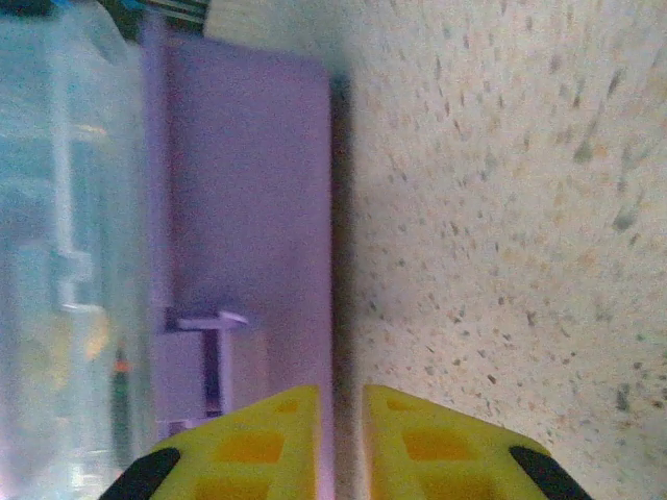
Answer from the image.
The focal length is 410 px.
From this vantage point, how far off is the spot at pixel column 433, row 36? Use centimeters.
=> 13.0
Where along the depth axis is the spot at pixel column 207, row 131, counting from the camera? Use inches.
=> 6.0
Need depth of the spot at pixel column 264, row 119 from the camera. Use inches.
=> 6.4
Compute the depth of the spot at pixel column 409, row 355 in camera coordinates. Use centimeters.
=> 14.8
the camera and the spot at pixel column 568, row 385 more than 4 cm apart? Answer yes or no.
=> Yes.
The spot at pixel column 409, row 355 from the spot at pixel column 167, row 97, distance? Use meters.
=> 0.128
